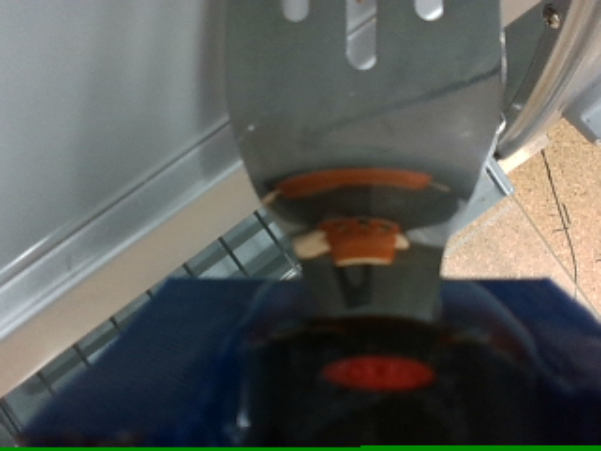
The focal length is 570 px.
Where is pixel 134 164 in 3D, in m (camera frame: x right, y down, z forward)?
(-0.038, -0.013, 0.125)

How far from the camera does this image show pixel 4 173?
0.407 feet

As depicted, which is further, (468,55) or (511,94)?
(511,94)

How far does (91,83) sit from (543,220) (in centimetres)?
31.7

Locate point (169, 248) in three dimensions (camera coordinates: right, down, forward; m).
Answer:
(-0.033, 0.006, 0.137)

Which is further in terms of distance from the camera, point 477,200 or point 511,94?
point 477,200

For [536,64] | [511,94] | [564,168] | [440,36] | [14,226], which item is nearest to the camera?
[440,36]

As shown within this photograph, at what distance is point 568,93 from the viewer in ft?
0.763

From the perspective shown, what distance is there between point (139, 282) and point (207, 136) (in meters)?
0.041

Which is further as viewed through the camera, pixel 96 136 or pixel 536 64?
pixel 536 64

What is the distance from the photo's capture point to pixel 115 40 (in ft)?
0.413

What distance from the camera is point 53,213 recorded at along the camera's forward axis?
0.124 meters

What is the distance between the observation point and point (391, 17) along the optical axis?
0.338ft

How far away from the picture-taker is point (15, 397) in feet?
0.772

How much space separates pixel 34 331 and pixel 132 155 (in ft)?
0.153

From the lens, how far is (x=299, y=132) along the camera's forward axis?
106 millimetres

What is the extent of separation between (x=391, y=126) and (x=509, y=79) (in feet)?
0.481

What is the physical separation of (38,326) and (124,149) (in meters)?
0.045

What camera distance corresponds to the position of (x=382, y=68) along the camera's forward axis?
0.339 ft

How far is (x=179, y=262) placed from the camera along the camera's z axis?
0.469ft

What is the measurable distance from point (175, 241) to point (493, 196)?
0.214m

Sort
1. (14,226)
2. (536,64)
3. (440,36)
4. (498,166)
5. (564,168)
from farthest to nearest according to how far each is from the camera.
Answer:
1. (564,168)
2. (498,166)
3. (536,64)
4. (14,226)
5. (440,36)

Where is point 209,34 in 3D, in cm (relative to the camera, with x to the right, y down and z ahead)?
(-2.2, -4.1, 12.5)
